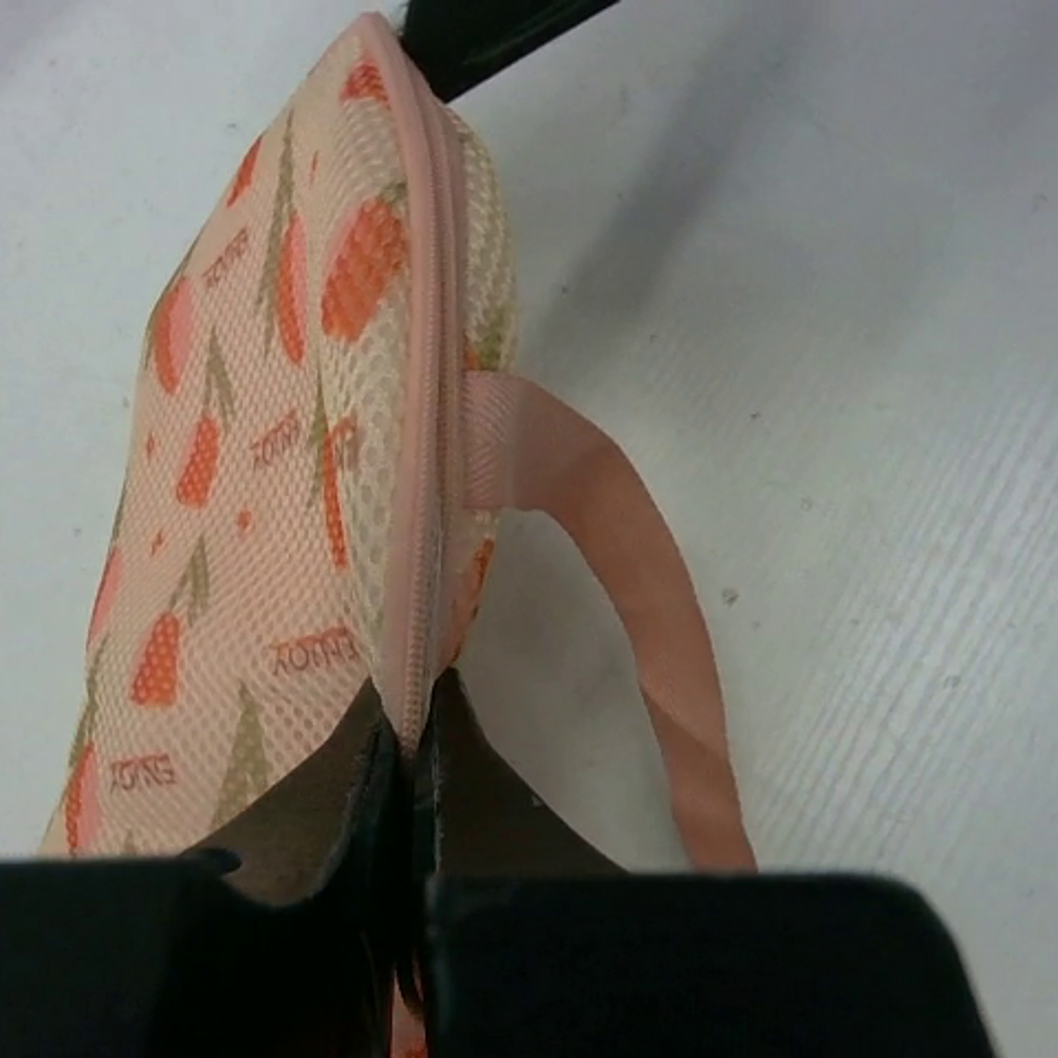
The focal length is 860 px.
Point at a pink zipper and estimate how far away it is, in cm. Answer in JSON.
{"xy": [428, 497], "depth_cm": 12.2}
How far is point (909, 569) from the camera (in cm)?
21.9
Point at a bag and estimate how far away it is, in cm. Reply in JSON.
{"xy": [340, 435], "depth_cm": 13.6}
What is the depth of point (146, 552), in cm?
18.5
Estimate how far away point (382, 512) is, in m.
0.13
